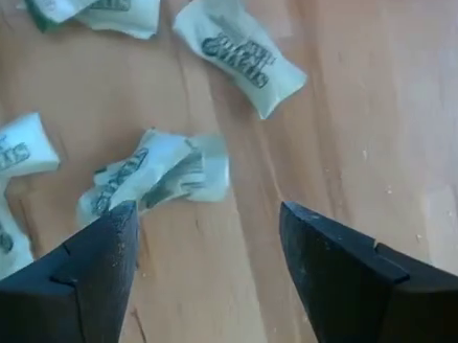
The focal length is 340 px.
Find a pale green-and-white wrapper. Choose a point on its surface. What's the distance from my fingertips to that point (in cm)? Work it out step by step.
Where the fingertips would meet: pixel (214, 214), depth ≈ 10.9 cm
Pale green-and-white wrapper: pixel (223, 33), depth ≈ 15.4 cm
Forward = object depth − fingertip depth = 15.4 − 10.9 = 4.5 cm
Right of the fingertips ≈ 0.9 cm
Down from the fingertips ≈ -7.4 cm
Total distance = √(forward² + right² + down²) = √(4.5² + 0.9² + (-7.4)²) = 8.7 cm
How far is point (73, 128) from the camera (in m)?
0.153
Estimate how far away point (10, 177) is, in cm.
15.2
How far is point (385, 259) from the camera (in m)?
0.067
